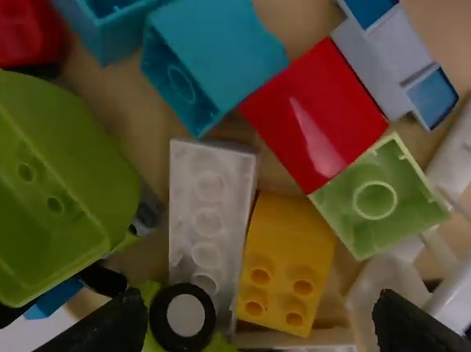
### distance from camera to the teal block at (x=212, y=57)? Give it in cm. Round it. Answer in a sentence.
Along the camera's viewing axis, the teal block at (x=212, y=57) is 9 centimeters out.

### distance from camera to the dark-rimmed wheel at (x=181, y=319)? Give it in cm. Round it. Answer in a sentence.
Along the camera's viewing axis, the dark-rimmed wheel at (x=181, y=319) is 13 centimeters out.

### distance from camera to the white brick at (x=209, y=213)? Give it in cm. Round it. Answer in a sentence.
Along the camera's viewing axis, the white brick at (x=209, y=213) is 12 centimeters out.

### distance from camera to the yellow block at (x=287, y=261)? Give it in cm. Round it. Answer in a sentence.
Along the camera's viewing axis, the yellow block at (x=287, y=261) is 12 centimeters out.

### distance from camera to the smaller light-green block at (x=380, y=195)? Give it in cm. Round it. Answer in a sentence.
Along the camera's viewing axis, the smaller light-green block at (x=380, y=195) is 10 centimeters out.

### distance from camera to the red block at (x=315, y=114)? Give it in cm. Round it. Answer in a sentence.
Along the camera's viewing axis, the red block at (x=315, y=114) is 9 centimeters out.

